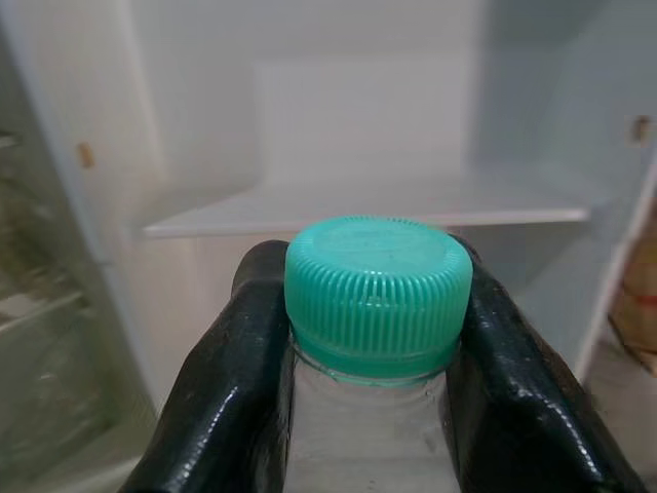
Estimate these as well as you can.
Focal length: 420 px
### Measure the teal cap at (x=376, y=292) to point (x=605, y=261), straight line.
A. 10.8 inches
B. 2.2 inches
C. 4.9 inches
A.

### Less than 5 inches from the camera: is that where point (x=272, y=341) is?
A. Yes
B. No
A.

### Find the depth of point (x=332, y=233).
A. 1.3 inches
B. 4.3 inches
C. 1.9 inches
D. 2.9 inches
D.

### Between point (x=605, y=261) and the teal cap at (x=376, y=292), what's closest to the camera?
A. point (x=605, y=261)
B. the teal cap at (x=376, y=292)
B.

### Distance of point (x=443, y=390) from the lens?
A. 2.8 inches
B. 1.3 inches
A.

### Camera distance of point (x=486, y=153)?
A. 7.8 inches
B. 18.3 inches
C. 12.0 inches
C.

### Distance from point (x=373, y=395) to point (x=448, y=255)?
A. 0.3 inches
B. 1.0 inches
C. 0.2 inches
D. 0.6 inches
B.

